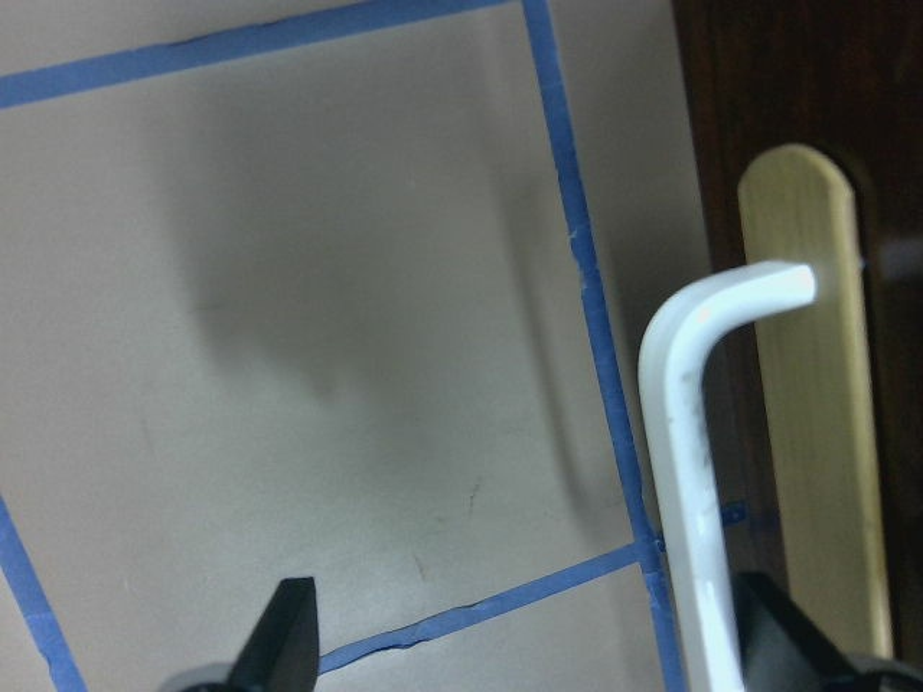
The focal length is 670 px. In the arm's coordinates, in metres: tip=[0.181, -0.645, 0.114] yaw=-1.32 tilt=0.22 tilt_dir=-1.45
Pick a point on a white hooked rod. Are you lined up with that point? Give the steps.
White hooked rod: pixel (694, 431)
Where the gripper would land: (434, 450)
Offset right in the image ≈ 0.052 m
Offset up in the image ≈ 0.032 m
Image right, in the arm's axes = (cos(yaw), sin(yaw)) = (cos(-1.32), sin(-1.32)) = (0.248, -0.969)
Image up, in the arm's axes = (-sin(yaw), cos(yaw)) = (0.969, 0.248)
Move = offset right · image right + offset up · image up = 0.052 · (0.248, -0.969) + 0.032 · (0.969, 0.248) = (0.044, -0.042) m
New position = tip + move = (0.181, -0.645) + (0.044, -0.042) = (0.225, -0.687) m
Distance to move = √(0.044² + (-0.042)²) = 0.061 m
Lined up (within 0.02 m)? 0.061 ≥ 0.02, so no
